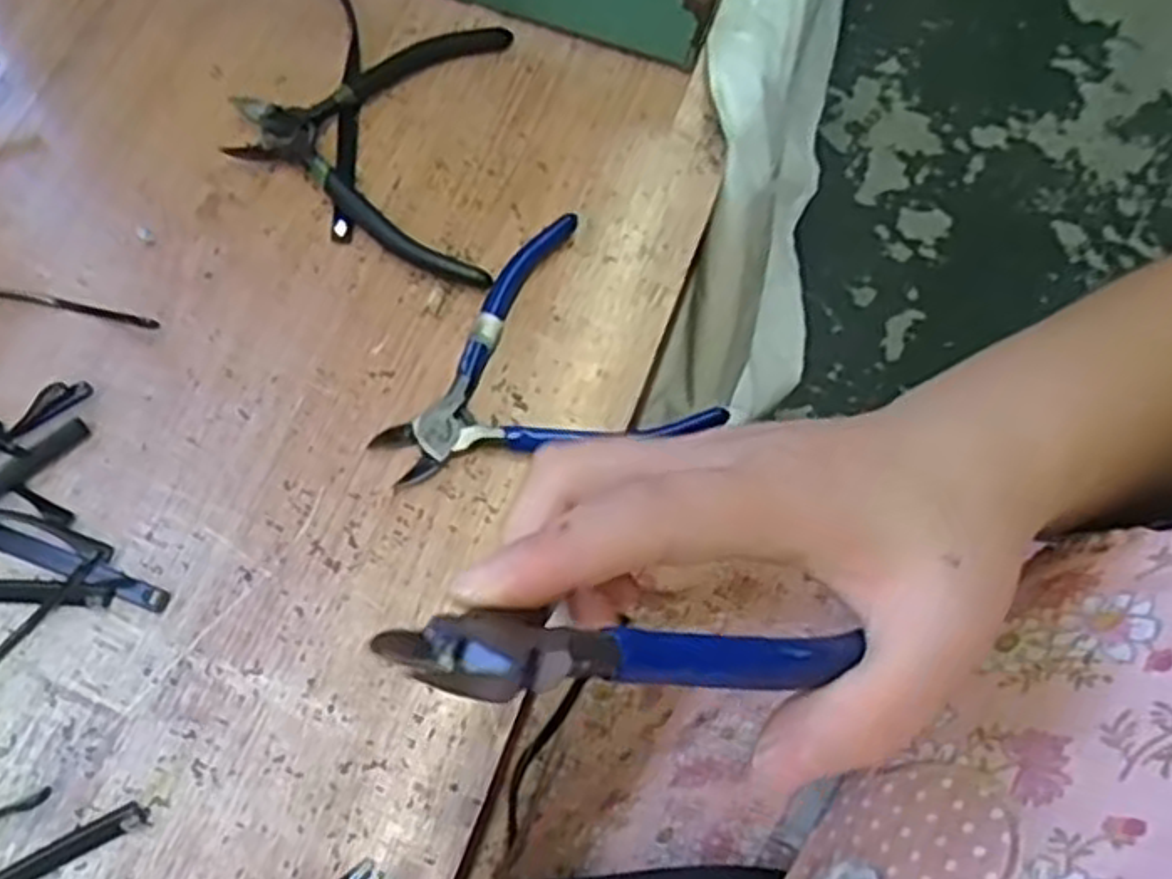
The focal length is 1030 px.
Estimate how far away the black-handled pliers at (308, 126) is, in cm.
41.6
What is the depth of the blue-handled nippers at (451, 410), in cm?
38.1
